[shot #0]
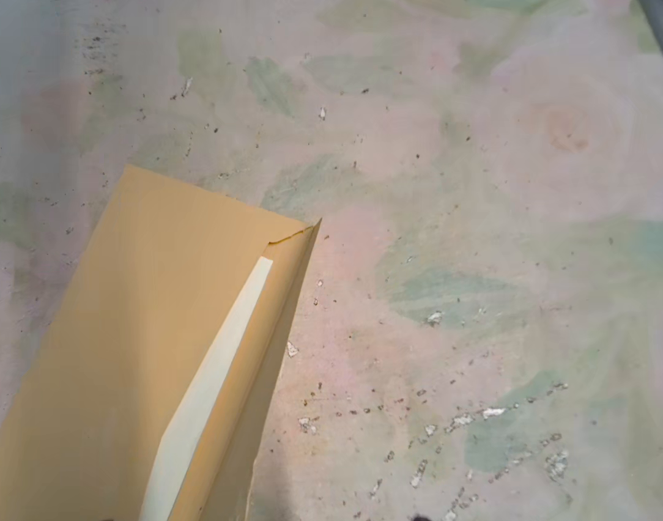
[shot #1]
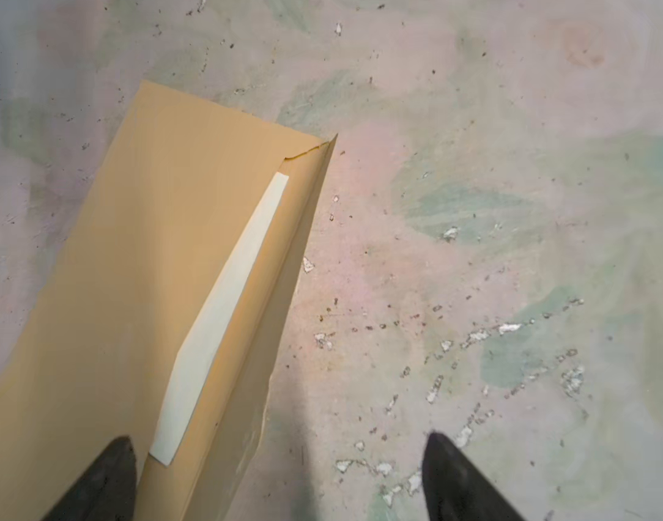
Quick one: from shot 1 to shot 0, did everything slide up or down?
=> down
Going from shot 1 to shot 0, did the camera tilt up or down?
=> up
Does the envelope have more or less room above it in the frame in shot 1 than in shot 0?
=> less
